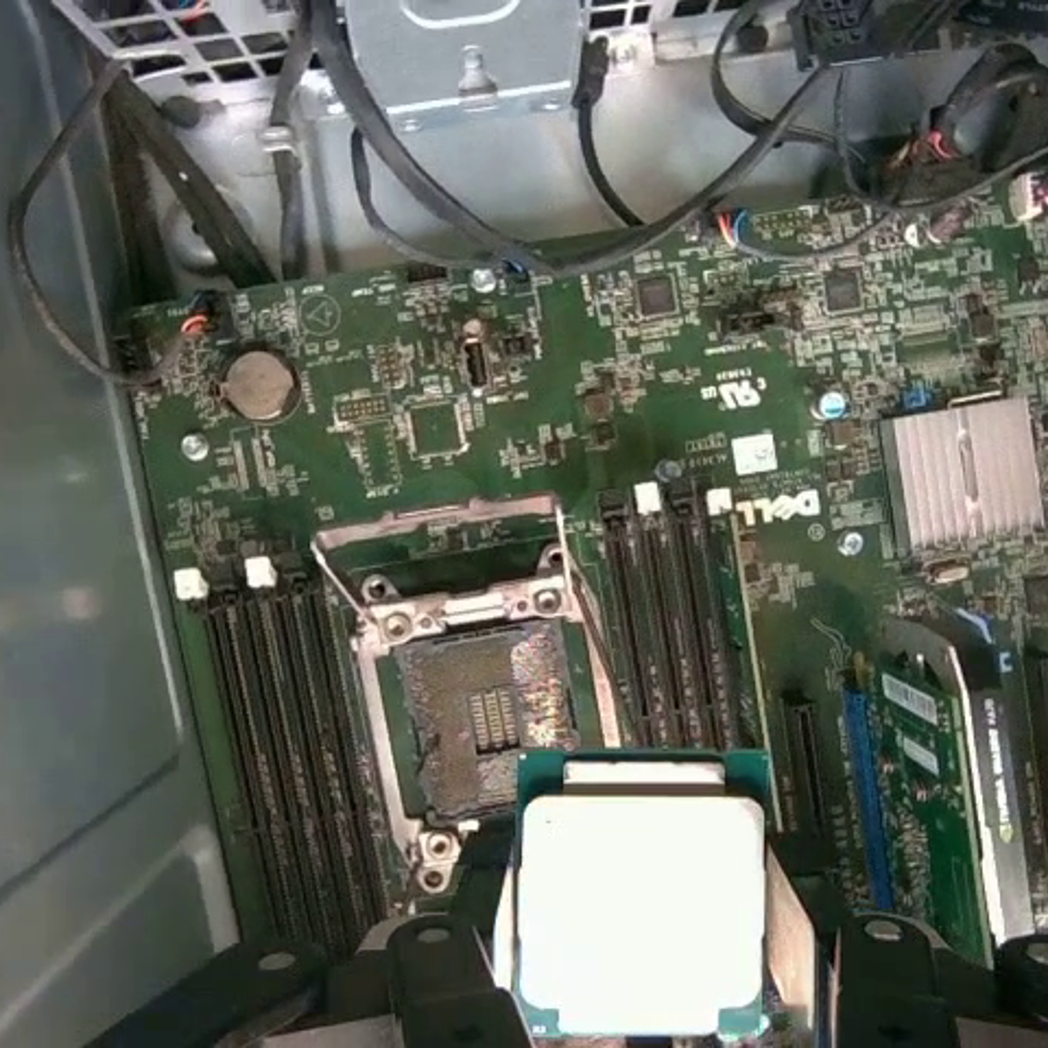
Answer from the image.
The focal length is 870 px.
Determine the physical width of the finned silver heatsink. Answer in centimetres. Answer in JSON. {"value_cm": 4.7}
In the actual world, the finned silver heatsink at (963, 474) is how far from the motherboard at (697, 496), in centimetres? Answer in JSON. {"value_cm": 8.4}
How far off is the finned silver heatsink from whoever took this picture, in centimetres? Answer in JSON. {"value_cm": 26.9}
